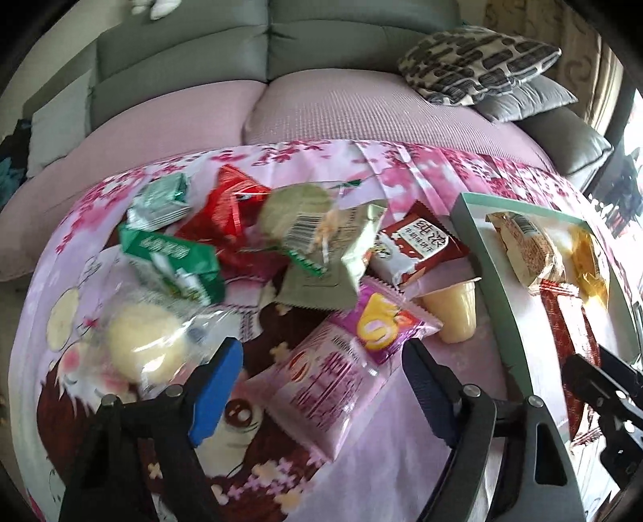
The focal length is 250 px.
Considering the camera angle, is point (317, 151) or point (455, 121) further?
point (455, 121)

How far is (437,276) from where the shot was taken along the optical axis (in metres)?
0.178

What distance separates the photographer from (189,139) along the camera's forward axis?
1.089 ft

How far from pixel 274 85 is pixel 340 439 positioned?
2.611 feet

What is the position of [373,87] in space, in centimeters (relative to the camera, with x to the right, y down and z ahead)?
(11.6, -41.3, 41.5)

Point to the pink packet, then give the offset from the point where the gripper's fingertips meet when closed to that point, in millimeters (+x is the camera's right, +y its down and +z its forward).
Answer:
(333,373), offset (7, 11, -20)

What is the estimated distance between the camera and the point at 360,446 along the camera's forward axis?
117 millimetres

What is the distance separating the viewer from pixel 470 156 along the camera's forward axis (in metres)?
0.301

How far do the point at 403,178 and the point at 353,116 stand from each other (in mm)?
185

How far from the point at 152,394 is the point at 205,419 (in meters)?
0.073

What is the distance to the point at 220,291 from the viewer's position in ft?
0.551

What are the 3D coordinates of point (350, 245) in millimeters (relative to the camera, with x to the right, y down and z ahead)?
(18, -18, 144)

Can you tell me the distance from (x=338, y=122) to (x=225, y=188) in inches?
10.54

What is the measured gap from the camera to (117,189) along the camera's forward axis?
234 millimetres

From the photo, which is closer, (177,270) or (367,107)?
(177,270)

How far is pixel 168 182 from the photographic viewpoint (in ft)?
0.626

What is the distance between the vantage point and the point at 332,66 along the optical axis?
593 millimetres

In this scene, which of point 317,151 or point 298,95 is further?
point 298,95
